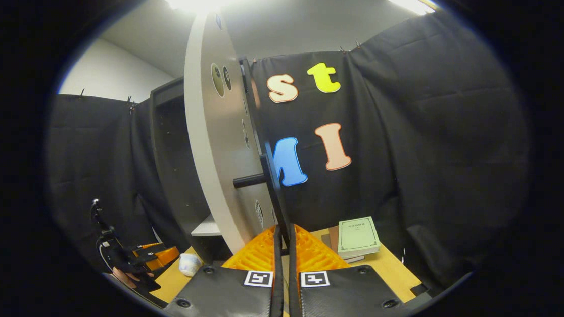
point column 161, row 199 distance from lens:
73.3 cm
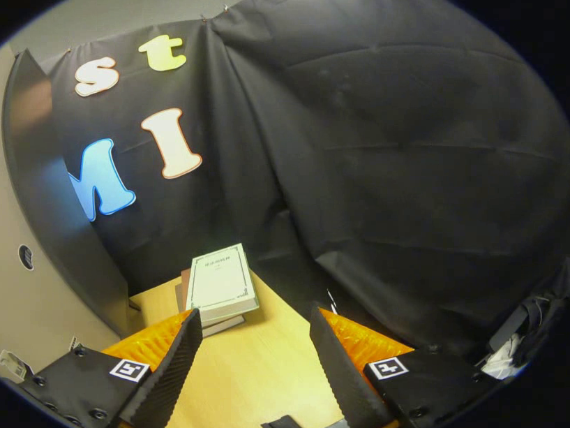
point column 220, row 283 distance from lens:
51.1 cm
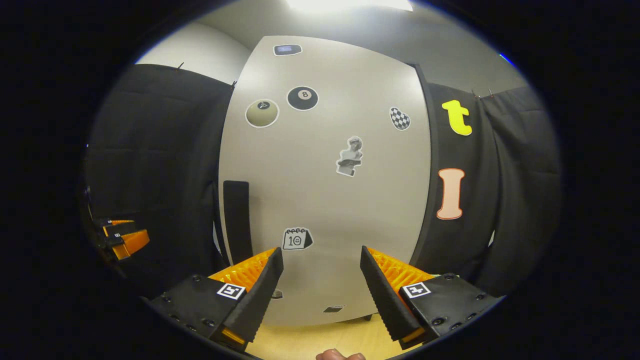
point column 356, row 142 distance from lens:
22.7 cm
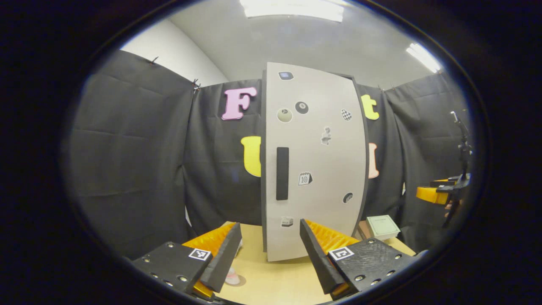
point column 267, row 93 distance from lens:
44.5 cm
